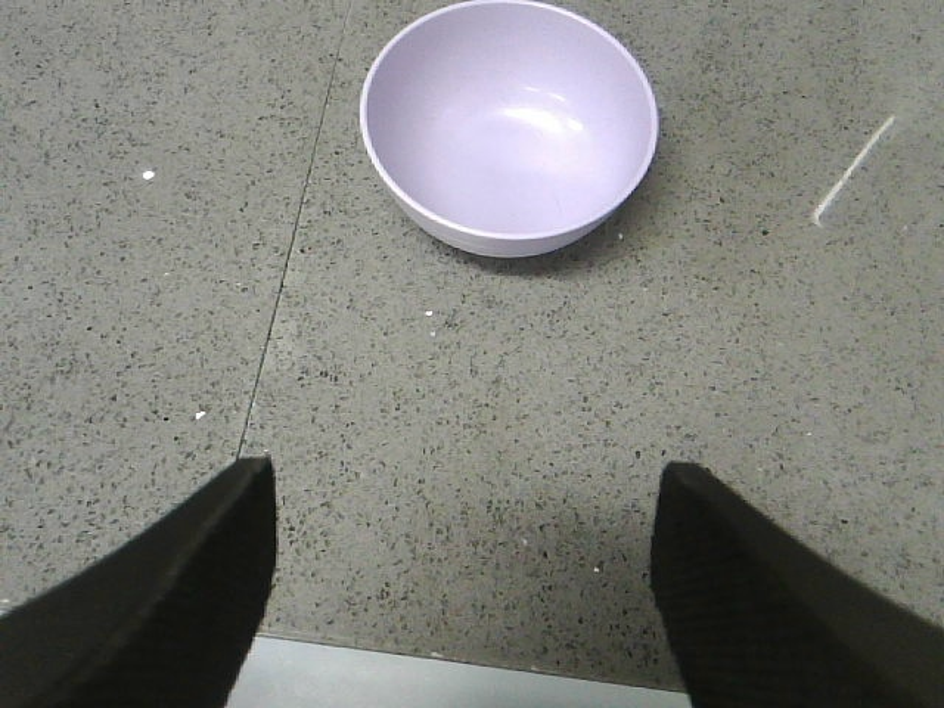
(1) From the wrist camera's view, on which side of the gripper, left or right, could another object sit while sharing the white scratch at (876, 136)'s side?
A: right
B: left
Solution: A
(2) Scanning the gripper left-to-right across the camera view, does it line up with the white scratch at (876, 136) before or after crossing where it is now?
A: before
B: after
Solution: B
